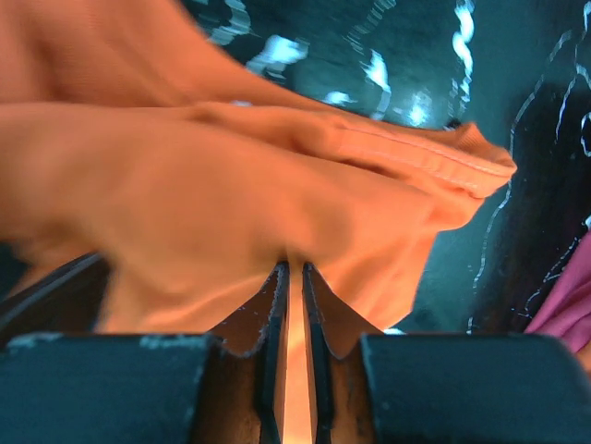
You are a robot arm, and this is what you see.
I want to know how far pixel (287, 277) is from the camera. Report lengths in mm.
about 129 millimetres
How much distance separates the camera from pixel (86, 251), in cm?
about 13.9 centimetres
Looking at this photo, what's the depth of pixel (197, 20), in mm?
about 136 millimetres
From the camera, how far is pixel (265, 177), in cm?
about 13.3 centimetres
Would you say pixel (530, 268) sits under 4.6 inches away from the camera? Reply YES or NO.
NO
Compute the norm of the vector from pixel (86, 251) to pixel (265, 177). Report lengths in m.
about 0.076 metres
